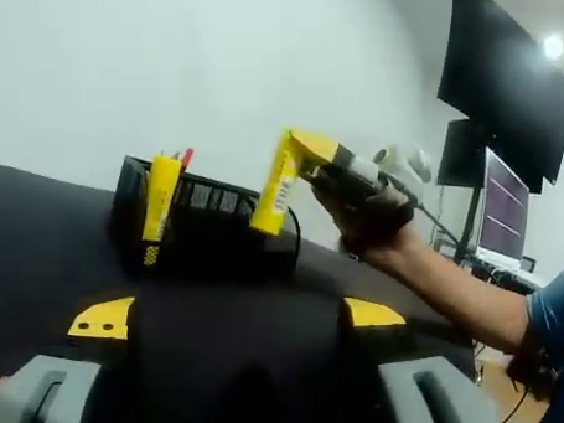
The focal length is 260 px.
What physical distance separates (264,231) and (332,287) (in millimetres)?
185

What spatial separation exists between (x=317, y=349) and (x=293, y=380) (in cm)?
5.3

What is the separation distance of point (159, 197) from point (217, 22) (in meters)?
0.60

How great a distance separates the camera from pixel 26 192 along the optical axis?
0.25 metres

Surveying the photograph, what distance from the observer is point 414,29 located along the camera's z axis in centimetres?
158.0

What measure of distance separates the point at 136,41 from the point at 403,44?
5.929ft

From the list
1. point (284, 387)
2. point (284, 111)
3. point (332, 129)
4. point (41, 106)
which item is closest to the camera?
point (284, 387)

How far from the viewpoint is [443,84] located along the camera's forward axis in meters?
0.46

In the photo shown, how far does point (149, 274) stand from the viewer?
0.22m

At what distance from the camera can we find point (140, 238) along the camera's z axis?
228 mm

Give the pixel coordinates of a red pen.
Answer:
(186, 154)

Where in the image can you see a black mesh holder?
[208,221]

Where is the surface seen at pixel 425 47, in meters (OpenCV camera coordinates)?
(1.284, -1.311, 1.658)

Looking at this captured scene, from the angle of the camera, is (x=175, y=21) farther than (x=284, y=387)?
Yes

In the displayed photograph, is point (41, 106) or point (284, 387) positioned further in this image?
point (41, 106)

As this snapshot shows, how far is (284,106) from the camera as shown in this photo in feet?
2.69

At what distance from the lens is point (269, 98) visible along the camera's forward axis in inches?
30.18

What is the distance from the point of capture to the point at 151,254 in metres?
0.23

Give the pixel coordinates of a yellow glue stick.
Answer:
[161,199]

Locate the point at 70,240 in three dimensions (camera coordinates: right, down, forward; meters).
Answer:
(-0.215, 0.036, 0.205)
